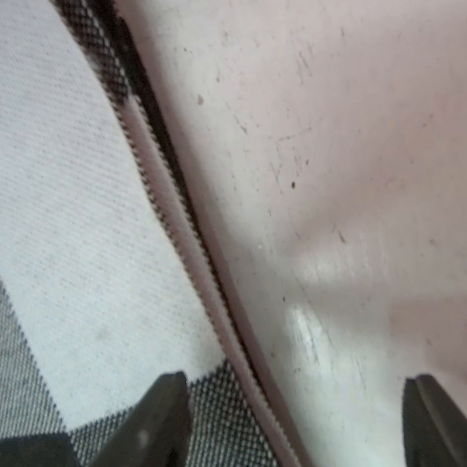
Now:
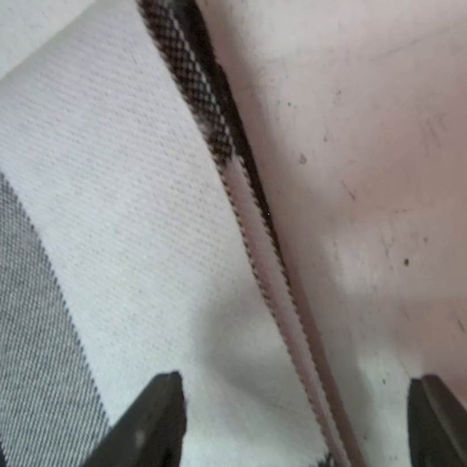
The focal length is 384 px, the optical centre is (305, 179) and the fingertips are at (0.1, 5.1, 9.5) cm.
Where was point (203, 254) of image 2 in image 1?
[106, 188]
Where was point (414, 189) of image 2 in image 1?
[293, 116]
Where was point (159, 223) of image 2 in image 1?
[65, 163]
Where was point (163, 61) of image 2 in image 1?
[53, 6]
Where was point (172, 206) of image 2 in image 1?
[75, 146]
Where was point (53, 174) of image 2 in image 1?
out of view
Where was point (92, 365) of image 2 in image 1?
[17, 312]
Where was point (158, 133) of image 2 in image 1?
[56, 76]
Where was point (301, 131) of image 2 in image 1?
[197, 74]
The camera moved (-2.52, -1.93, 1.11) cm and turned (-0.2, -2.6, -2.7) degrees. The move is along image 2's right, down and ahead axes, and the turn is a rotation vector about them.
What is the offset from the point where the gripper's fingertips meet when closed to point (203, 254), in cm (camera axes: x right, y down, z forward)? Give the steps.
Same point in image 1: (106, 188)
Lens distortion: small
With the camera's turn undone = (106, 188) rotated by (0.2, 2.6, 2.7) degrees = (127, 178)
Shift in x = 127 - 203 = -76 px
Pixels from centre = 127 - 305 = -178 px
Depth = (focal length × move right - pixels from centre × move ahead) / shift = (384 × (-2.52) - (-178) × 1.11) / (-76) = (-967.68 - (-197.58)) / (-76) = -770.1 / (-76) = 10.1 cm
Right of the camera ≈ -2.7 cm
Down from the camera ≈ 1.8 cm
Offset = (right, down, depth) - fingertips = (-2.7, 1.8, 10.1) - (0.1, 5.1, 9.5) = (-2.8, -3.3, 0.6) cm
Is that point where the fingertips would close? no
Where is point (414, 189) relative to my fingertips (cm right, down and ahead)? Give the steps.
Same point in image 1: (293, 116)
Lens distortion: small
With the camera's turn undone = (293, 116) rotated by (0.2, 2.6, 2.7) degrees = (313, 115)
Shift in x = 313 - 414 = -101 px
Pixels from centre = 313 - 305 = 8 px
Depth = (focal length × move right - pixels from centre × move ahead) / shift = (384 × (-2.52) - 8 × 1.11) / (-101) = (-967.68 - 8.88) / (-101) = -976.56 / (-101) = 9.7 cm
Right of the camera = (x - centre x) × depth / focal length = (414 - 305) × 9.7 / 384 = 2.8 cm
Down from the camera = (y - centre y) × depth / focal length = (189 - 179) × 9.7 / 384 = 0.3 cm
Offset = (right, down, depth) - fingertips = (2.8, 0.3, 9.7) - (0.1, 5.1, 9.5) = (2.7, -4.8, 0.2) cm
Is that point where the fingertips would close? no
